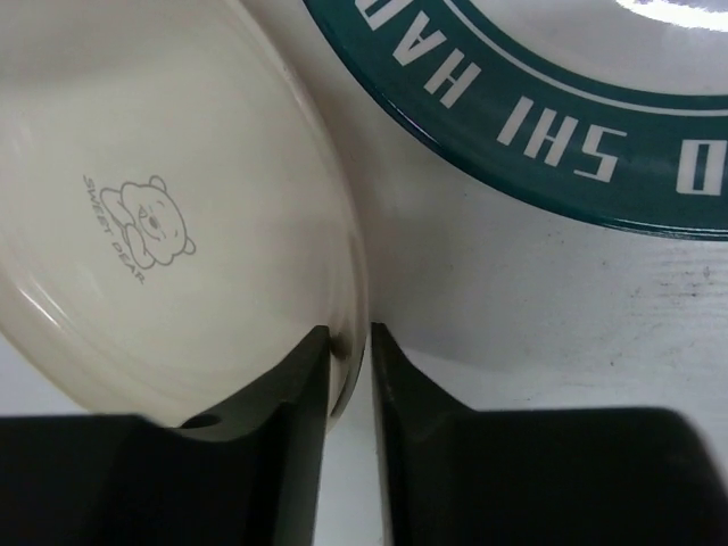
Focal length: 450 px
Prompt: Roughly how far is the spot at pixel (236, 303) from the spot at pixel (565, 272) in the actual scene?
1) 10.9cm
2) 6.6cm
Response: 1

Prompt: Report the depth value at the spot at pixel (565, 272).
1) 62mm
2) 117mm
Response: 2

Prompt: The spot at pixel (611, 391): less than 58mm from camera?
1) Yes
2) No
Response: 2

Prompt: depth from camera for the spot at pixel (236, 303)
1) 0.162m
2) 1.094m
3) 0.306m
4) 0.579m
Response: 1

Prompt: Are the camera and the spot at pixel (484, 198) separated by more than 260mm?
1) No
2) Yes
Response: 1

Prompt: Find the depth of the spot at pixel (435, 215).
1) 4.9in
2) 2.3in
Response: 1

